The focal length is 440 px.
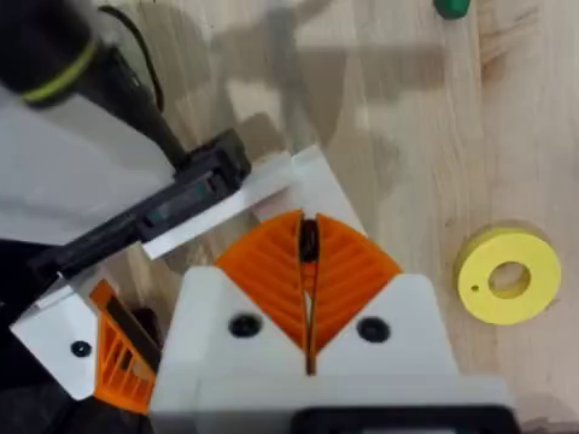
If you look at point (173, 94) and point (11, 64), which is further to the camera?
point (173, 94)

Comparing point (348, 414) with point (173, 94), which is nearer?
point (348, 414)

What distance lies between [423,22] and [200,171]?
246 millimetres

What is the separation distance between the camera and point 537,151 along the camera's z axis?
1.187 ft

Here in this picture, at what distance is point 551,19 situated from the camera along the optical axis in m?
0.330

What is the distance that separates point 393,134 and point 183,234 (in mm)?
231

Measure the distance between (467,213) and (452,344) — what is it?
0.132m

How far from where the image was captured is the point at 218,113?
0.360 metres

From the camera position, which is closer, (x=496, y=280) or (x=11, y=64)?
(x=11, y=64)

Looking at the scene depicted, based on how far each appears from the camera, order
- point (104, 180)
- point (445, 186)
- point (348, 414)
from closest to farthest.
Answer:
point (348, 414) → point (104, 180) → point (445, 186)

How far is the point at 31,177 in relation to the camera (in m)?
0.128

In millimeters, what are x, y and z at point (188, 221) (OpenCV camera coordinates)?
(-42, 2, 184)

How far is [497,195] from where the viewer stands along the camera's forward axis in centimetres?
37.5

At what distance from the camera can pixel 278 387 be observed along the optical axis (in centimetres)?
9.8

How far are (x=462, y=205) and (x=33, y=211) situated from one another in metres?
0.330

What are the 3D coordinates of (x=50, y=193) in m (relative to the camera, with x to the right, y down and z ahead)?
(-0.076, -0.008, 0.141)

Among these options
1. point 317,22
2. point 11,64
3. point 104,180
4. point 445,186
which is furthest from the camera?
point 445,186

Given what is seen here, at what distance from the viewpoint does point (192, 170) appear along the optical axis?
0.178 meters

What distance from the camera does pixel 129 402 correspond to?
0.788 ft

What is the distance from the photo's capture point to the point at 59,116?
0.115 metres

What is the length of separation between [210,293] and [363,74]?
0.269 metres

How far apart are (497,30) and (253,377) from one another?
1.111ft

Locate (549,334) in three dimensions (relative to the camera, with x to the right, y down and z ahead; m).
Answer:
(0.247, 0.112, 0.416)
